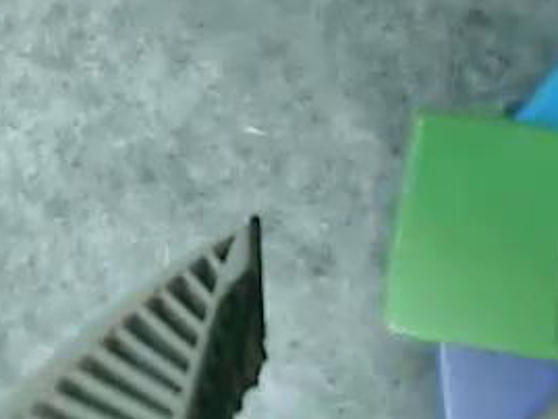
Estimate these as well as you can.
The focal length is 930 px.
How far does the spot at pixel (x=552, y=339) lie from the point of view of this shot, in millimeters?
141
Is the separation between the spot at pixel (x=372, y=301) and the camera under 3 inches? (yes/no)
No
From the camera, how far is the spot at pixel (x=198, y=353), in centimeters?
10.1
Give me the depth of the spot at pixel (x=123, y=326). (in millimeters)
105
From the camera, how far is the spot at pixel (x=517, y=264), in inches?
5.5
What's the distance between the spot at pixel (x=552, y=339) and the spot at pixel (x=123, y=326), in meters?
0.069
